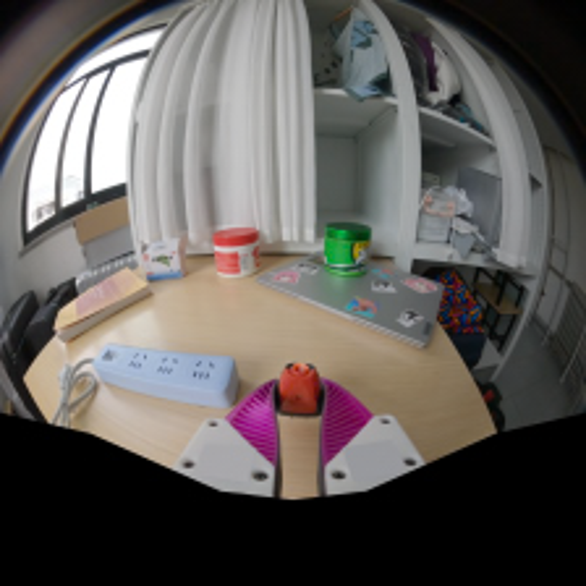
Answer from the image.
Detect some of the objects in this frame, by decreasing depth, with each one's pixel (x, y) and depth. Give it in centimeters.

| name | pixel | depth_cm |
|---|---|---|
| colorful bag | [459, 310] | 63.3 |
| clear plastic bin | [438, 207] | 50.4 |
| small white box | [160, 260] | 45.3 |
| white jar with red lid | [236, 252] | 43.5 |
| green jar | [346, 244] | 39.3 |
| silver laptop | [388, 299] | 34.2 |
| white power strip | [187, 378] | 18.7 |

